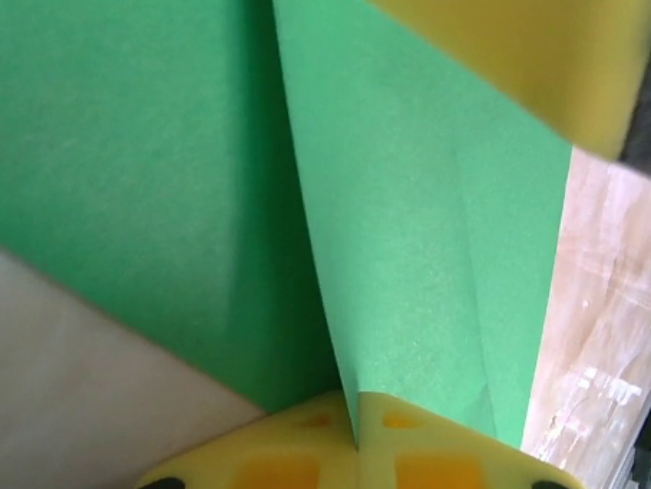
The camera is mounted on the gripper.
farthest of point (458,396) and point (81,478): Point (458,396)
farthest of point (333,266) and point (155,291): Point (333,266)
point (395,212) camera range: 9.1 cm
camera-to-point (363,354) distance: 9.5 cm
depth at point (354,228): 8.4 cm
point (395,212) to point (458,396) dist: 5.7 cm
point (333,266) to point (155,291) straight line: 2.8 cm
